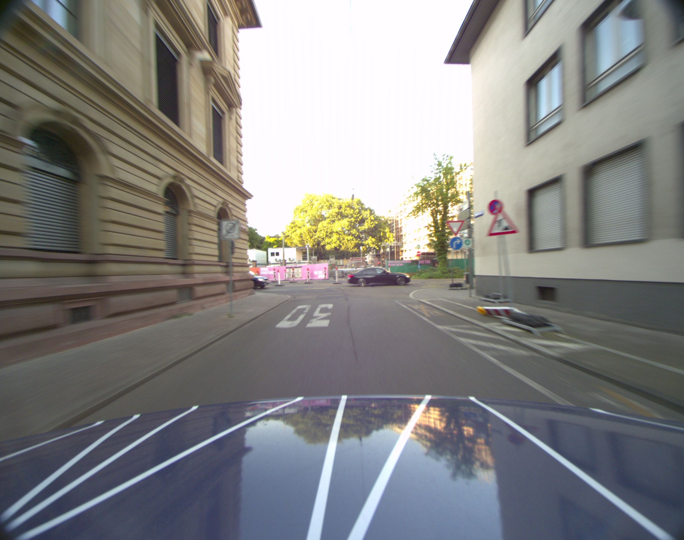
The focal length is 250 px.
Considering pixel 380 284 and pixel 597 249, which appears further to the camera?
pixel 380 284

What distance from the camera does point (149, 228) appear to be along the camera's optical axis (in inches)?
278

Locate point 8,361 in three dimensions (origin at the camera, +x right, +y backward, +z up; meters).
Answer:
(-5.16, -3.89, -1.42)

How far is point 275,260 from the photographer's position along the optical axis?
45410mm

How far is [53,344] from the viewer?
14.8 feet

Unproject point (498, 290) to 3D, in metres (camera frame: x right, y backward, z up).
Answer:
(6.10, -9.56, -0.79)

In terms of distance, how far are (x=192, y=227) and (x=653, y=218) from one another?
12.3 m

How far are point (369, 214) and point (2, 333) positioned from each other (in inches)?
2262

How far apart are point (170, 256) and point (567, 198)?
1214 centimetres

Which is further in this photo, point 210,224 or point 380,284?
point 380,284

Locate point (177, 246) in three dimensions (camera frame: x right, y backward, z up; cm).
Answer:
(-584, -889, 83)

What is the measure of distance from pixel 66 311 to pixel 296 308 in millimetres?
6808

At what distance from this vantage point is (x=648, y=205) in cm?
472

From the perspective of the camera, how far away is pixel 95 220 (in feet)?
18.6

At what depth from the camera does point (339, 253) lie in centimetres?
5574

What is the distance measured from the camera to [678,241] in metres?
4.35

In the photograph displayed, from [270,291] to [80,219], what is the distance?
13258mm

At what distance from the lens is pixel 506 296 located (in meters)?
8.99

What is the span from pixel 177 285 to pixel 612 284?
11.5 metres

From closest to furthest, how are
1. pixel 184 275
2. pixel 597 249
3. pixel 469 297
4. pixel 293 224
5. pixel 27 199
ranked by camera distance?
1. pixel 27 199
2. pixel 597 249
3. pixel 184 275
4. pixel 469 297
5. pixel 293 224

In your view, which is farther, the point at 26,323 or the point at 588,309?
the point at 588,309

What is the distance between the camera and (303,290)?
18.0 meters

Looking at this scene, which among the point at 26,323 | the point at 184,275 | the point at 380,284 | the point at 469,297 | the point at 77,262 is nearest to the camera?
the point at 26,323
